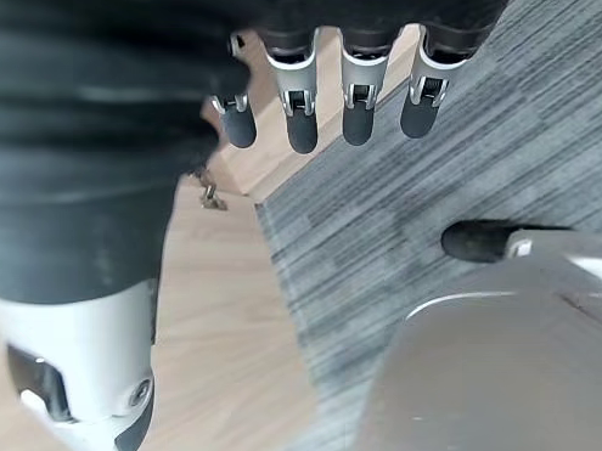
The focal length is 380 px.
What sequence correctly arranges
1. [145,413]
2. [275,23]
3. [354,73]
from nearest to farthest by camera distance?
1. [275,23]
2. [145,413]
3. [354,73]

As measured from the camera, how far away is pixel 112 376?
0.077 meters

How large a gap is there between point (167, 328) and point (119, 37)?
0.479m

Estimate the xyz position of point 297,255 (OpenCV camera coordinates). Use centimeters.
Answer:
(-0.7, 5.7, 73.2)

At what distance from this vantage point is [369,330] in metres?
0.667

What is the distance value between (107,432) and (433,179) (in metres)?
0.606

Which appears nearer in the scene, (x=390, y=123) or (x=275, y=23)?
(x=275, y=23)

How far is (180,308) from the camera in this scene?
50.5 cm

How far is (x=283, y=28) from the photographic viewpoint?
7.2cm

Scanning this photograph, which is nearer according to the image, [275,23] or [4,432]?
[275,23]

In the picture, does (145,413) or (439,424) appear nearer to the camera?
(145,413)

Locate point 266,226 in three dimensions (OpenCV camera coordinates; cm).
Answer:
(-6.8, 0.2, 76.0)

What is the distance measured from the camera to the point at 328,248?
27.61 inches

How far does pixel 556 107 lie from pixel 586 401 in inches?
20.88

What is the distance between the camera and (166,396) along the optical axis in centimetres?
44.4

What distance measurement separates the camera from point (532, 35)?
1.850 ft

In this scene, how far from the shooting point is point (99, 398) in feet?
0.255

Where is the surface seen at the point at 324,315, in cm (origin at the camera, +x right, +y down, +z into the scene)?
(4.2, 16.5, 70.6)

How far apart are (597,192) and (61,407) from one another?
0.635m

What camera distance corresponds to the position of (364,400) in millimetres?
671

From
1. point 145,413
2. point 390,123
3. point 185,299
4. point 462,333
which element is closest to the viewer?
point 145,413

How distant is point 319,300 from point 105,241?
26.27 inches

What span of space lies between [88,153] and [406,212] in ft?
2.044
